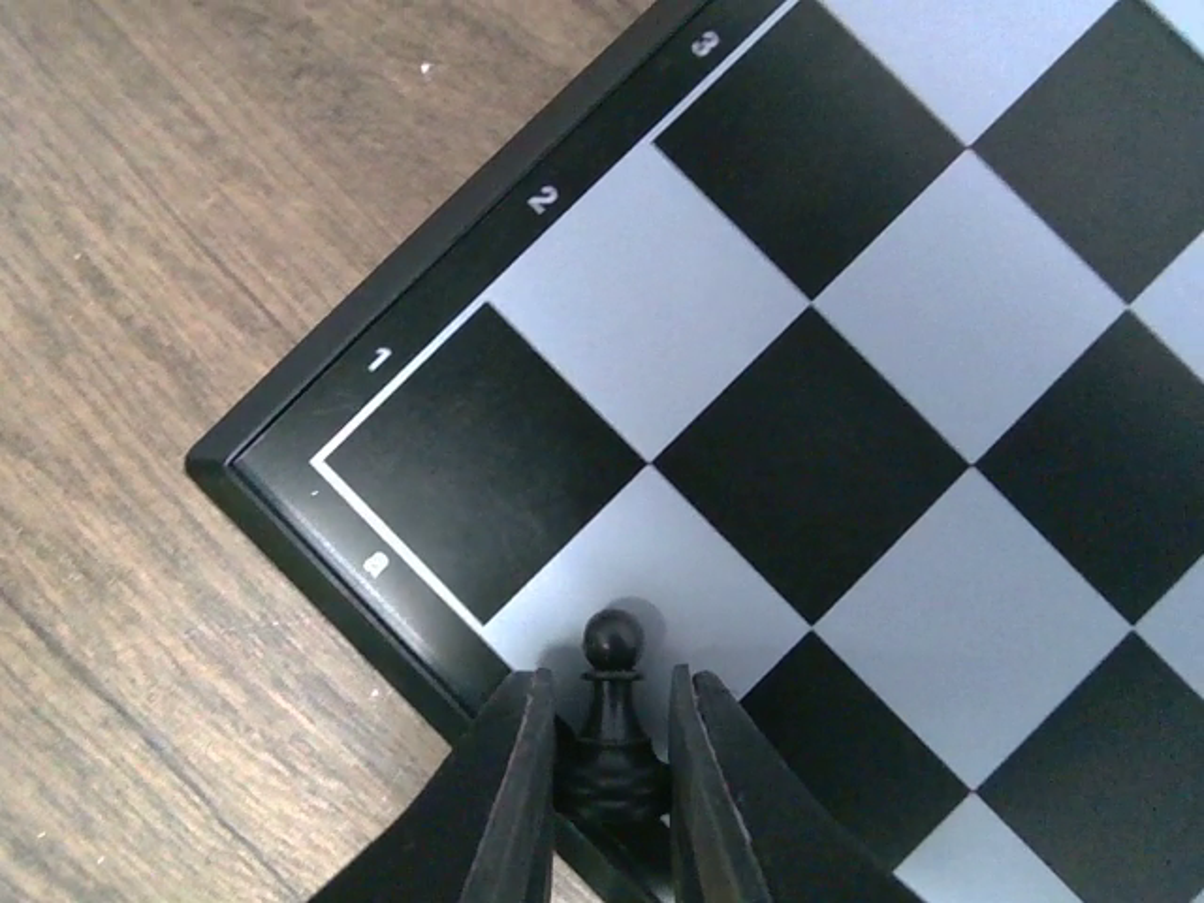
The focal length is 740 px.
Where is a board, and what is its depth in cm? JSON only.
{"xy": [796, 358], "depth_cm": 10.2}
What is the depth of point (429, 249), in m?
0.102
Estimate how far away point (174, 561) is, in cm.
11.6
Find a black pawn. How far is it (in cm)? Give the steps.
Location: (612, 779)
Edges: (613, 610), (613, 823)
Size in the image = 823 - 610 = 213 px
Actual size: about 2.5 cm
Depth = focal length * actual size / size in the image = 740 * 2.5 / 213 = 8.7 cm
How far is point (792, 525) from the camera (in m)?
0.101
